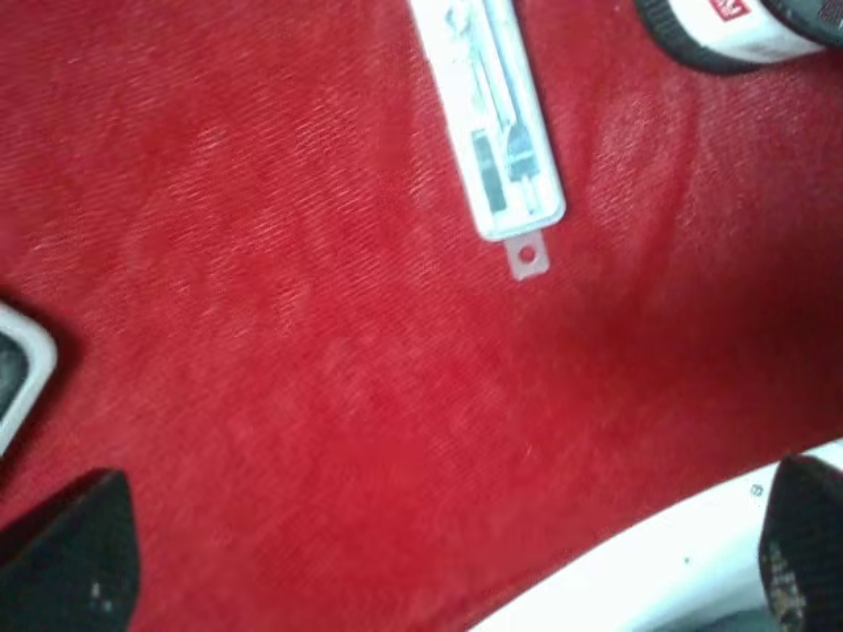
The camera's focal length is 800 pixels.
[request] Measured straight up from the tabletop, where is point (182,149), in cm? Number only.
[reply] 0.0
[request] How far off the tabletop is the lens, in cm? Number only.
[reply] 32.8
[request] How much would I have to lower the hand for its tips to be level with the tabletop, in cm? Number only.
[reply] 21.4
